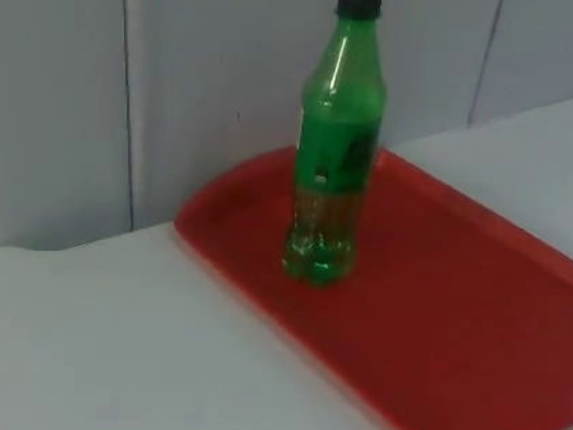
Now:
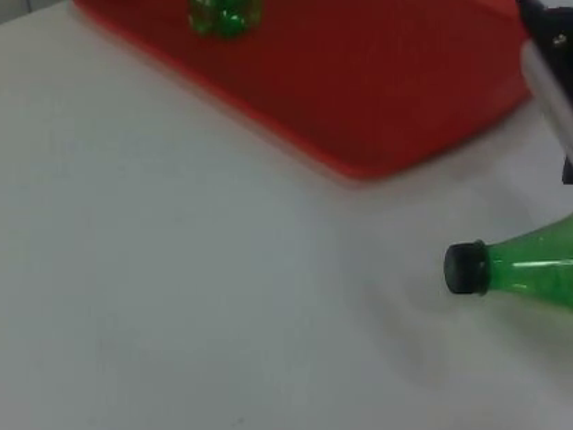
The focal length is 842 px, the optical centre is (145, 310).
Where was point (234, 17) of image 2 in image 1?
[326, 266]
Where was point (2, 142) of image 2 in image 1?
[89, 361]
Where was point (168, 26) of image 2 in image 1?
[261, 265]
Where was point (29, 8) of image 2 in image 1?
[132, 226]
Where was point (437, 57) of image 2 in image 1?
[525, 337]
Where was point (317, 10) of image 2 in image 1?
[408, 269]
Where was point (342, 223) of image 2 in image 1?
out of view
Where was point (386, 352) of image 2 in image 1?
out of view
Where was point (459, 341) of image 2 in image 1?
out of view
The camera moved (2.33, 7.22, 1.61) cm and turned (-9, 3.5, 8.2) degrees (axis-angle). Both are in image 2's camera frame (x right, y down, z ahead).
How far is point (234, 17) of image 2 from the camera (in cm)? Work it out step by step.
In image 1: (326, 266)
Lens distortion: small
Without the rotation = (326, 266) rotated by (9, -3.5, -8.2) degrees = (259, 111)
Disparity in y = 111 - 17 = 94 px
Pixels from centre = 111 - 310 = -199 px
Depth = (focal length × move down - pixels from centre × move ahead) / disparity = (842 × 7.22 - (-199) × 1.61) / 94 = (6079.24 - (-320.39)) / 94 = 6399.63 / 94 = 68.1 cm
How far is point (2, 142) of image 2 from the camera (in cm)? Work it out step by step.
In image 1: (89, 361)
Lens distortion: small
Without the rotation = (89, 361) rotated by (9, -3.5, -8.2) degrees = (35, 240)
Disparity in y = 240 - 142 = 98 px
Pixels from centre = 240 - 310 = -70 px
Depth = (focal length × move down - pixels from centre × move ahead) / disparity = (842 × 7.22 - (-70) × 1.61) / 98 = (6079.24 - (-112.7)) / 98 = 6191.94 / 98 = 63.2 cm
